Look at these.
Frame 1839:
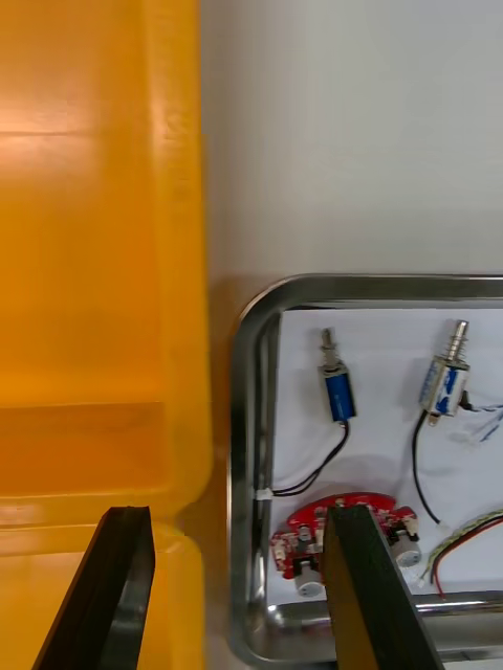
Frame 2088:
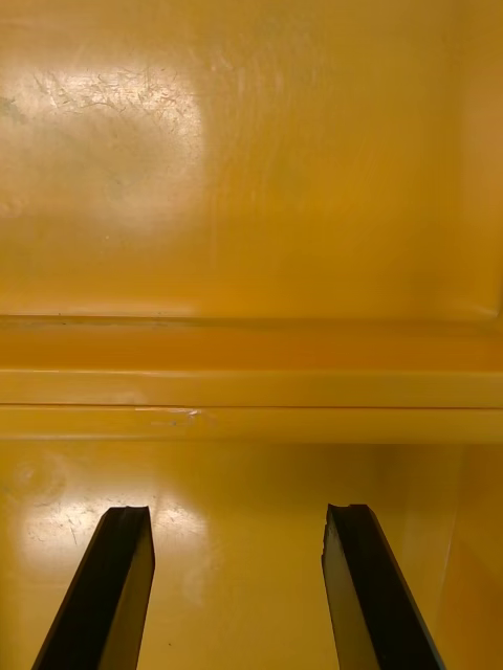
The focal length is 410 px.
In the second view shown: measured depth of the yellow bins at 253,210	204 mm.
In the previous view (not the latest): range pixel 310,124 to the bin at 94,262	122 mm.
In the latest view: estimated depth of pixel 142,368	157 mm.
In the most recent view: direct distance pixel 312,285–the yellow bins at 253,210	49 mm.
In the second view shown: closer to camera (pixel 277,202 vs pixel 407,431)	Pixel 407,431.
